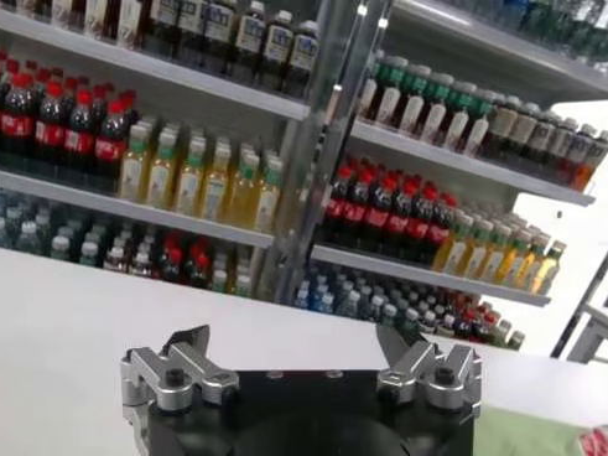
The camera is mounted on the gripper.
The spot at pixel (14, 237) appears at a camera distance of 3.3 ft.
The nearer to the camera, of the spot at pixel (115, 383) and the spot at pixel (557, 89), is the spot at pixel (115, 383).
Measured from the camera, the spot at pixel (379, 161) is 5.0 ft away.
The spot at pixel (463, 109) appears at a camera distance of 4.0 ft.
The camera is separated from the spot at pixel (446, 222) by 4.2 ft.
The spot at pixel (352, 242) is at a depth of 4.1 ft.
